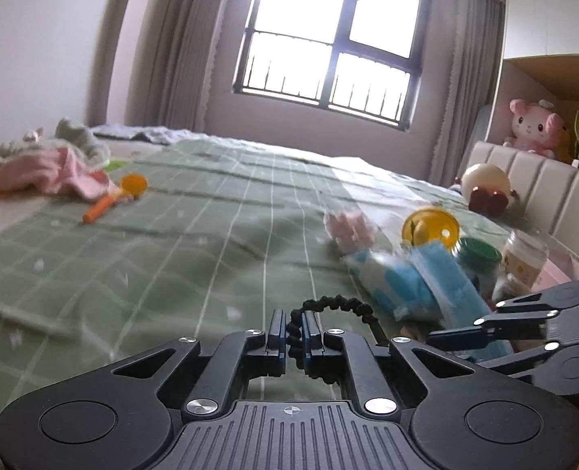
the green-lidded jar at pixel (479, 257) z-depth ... 0.315 m
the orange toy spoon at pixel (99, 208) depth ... 0.342 m
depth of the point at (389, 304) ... 0.287 m
